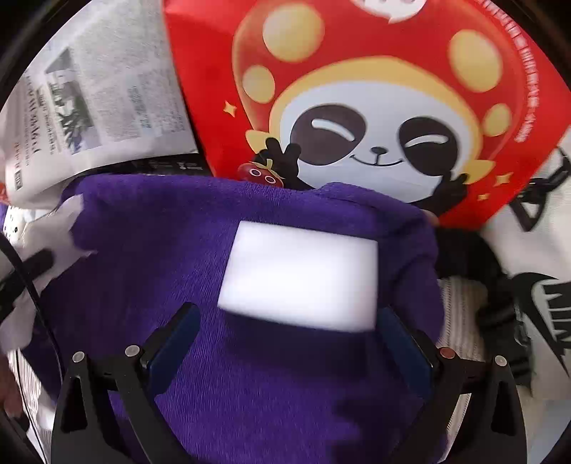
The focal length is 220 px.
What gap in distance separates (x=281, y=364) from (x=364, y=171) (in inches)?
4.77

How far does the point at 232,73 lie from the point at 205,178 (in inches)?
2.82

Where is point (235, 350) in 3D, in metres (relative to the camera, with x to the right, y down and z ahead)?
(-0.033, 0.066, 0.119)

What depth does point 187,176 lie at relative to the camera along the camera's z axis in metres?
0.136

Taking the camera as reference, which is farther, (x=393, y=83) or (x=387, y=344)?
(x=387, y=344)

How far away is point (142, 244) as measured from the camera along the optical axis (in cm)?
14.8

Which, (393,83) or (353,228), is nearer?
(393,83)

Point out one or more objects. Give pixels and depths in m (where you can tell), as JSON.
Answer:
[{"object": "red panda bag", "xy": [357, 106], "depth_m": 0.084}, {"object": "purple towel", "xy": [249, 392], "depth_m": 0.107}, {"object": "white Nike bag", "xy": [535, 285]}, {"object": "white sponge block", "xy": [299, 278], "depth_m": 0.109}]

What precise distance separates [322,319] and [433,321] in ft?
0.212

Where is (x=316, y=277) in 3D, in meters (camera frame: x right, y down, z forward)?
(0.013, 0.018, 0.109)

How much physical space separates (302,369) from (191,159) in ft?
0.530

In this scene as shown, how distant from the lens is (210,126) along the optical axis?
0.115m

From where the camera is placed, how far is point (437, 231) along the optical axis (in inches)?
5.43

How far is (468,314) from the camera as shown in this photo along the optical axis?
12.9 cm

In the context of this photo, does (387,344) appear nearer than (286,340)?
Yes

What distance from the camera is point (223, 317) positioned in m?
0.128

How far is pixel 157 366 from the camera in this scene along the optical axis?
0.060m

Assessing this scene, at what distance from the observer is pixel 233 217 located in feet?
0.469
